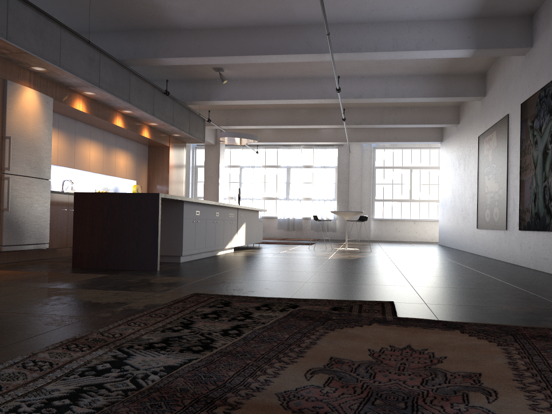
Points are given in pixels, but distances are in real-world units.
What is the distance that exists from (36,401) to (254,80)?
1030 cm

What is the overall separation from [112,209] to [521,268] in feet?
19.8

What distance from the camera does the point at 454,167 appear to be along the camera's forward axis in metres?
13.9

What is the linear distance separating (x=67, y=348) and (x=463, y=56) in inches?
303

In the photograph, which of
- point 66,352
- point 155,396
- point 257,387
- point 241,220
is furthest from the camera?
point 241,220

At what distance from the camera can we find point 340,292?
170 inches

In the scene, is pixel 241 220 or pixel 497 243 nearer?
pixel 497 243

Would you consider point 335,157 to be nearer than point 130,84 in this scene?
No

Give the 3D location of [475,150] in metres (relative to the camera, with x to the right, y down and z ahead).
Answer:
(4.22, -1.59, 11.28)

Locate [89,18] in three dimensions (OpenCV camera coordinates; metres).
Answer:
(-3.44, -3.32, 7.95)

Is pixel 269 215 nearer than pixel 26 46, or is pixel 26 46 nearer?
pixel 26 46

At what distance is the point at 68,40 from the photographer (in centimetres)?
684

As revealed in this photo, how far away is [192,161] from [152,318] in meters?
17.8

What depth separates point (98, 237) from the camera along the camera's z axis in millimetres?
5998

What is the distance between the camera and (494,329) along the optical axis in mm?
2805

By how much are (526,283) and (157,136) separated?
849cm

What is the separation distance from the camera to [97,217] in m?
6.00

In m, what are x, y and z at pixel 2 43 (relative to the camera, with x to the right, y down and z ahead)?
(-3.54, -2.09, 5.76)

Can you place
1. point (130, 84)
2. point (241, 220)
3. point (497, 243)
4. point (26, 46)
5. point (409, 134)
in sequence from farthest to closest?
point (409, 134)
point (241, 220)
point (497, 243)
point (130, 84)
point (26, 46)

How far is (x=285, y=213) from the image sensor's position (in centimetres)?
1939

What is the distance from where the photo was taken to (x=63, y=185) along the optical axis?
8.85 m

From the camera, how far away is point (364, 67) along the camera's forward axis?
1013 centimetres

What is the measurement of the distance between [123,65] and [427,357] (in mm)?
7749
